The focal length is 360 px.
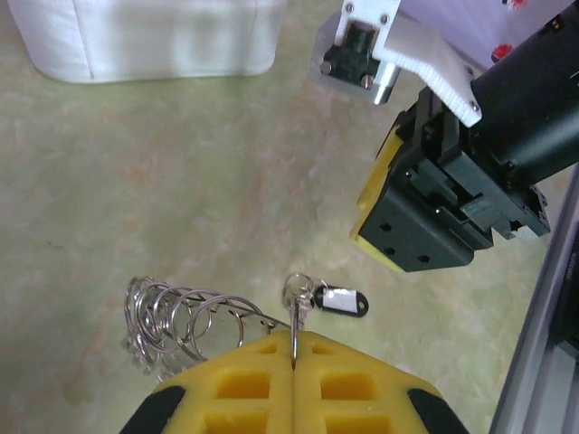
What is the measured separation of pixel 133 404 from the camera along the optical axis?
0.722 ft

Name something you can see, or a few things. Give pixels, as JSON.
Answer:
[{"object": "keyring", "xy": [324, 298]}, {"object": "small rings", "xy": [218, 312]}]

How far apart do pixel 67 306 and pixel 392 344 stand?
24.2 cm

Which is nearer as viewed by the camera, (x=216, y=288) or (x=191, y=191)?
(x=216, y=288)

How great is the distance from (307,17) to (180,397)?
1.819 ft

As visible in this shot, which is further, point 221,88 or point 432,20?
point 432,20

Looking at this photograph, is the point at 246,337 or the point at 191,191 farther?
the point at 191,191

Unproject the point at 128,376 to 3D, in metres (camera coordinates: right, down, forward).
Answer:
(-0.104, 0.103, 0.227)

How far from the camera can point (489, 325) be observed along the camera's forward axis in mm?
320

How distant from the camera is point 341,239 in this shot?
1.071 feet

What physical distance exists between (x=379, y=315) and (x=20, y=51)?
41.6 centimetres

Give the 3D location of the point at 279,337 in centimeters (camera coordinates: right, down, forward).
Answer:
(-0.3, 2.9, 8.6)

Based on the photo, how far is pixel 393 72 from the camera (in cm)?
15.1

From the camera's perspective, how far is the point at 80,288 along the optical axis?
246mm

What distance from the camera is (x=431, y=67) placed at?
0.477ft

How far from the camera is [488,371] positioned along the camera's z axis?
0.296 m

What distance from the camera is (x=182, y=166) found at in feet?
1.054

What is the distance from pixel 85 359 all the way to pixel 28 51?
0.286m
